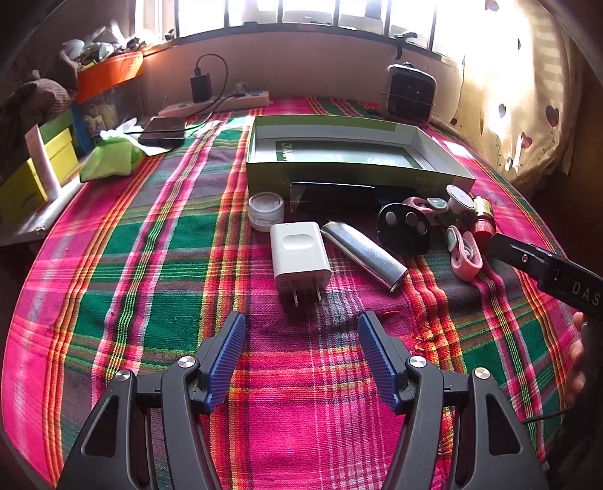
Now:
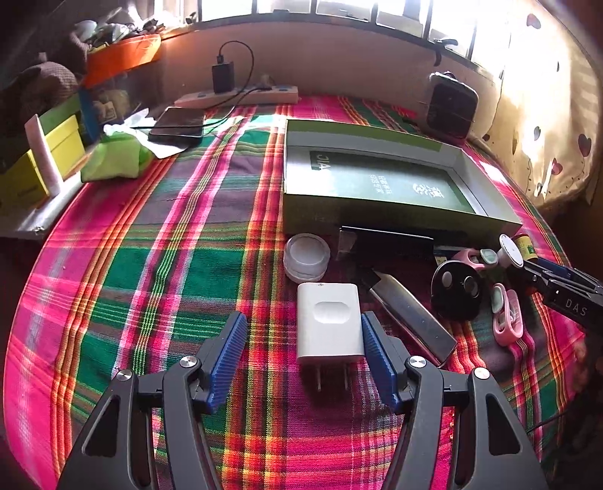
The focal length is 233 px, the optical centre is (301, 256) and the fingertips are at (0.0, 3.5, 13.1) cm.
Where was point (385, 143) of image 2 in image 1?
[344, 128]
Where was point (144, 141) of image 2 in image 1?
[135, 143]
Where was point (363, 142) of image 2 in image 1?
[324, 130]
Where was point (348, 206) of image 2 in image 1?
[298, 169]
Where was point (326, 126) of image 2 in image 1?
[288, 119]
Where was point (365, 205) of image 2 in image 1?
[314, 167]
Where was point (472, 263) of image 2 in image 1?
[416, 206]
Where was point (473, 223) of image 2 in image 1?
[421, 179]
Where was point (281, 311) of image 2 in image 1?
[247, 251]
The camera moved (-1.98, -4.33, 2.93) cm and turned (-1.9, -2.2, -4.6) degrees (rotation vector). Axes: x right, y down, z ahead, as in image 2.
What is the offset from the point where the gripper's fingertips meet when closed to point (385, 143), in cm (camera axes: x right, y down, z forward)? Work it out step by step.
Same point in image 1: (344, 128)
Lens distortion: too large to triangulate
Depth ≈ 24.6 cm
Right of the camera ≈ 10.3 cm
Down from the camera ≈ -13.8 cm
From the fingertips = (right, down, depth) - fingertips = (10.3, -13.8, 24.6) - (0.0, 3.5, 13.1) = (10.3, -17.3, 11.5) cm
Between the fingers? no
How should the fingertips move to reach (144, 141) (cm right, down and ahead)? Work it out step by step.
Same point in image 1: (135, 143)
Lens distortion: too large to triangulate
Depth ≈ 19.2 cm
Right of the camera ≈ -17.4 cm
Down from the camera ≈ -12.8 cm
From the fingertips = (right, down, depth) - fingertips = (-17.4, -12.8, 19.2) - (0.0, 3.5, 13.1) = (-17.4, -16.3, 6.1) cm
Between the fingers? no
